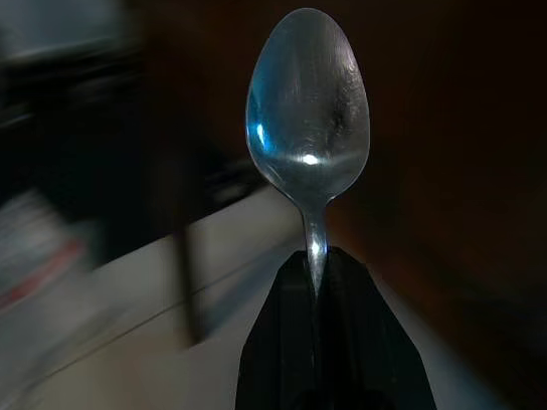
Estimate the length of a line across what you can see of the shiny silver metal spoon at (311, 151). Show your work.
Actual size: about 3.8 cm
Endpoints: (249, 151), (368, 151)
Apparent size = 368 - 249 = 119 px
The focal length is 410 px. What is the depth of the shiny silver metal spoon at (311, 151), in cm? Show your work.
Depth = focal length * actual size / apparent size = 410 * 3.8 / 119 = 13.1 cm
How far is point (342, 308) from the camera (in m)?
0.08
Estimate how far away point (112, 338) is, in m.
0.88
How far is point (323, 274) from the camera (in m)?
0.10
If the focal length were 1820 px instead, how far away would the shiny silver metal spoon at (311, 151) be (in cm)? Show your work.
Depth = focal length * actual size / apparent size = 1820 * 3.8 / 119 = 58.1 cm
